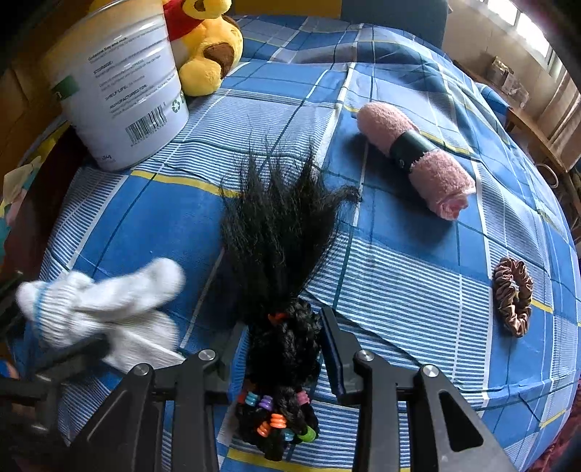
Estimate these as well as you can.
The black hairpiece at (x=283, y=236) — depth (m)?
The depth is 0.107 metres.
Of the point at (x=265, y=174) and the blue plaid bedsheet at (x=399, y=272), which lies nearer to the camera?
The blue plaid bedsheet at (x=399, y=272) is in front.
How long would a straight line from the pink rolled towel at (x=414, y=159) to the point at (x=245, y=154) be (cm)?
roughly 13.9 centimetres
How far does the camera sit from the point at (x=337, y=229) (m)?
Roughly 0.144 metres.
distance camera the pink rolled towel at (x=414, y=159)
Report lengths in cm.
It's about 14.5 centimetres away.
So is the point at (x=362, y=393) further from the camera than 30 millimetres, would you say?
Yep.
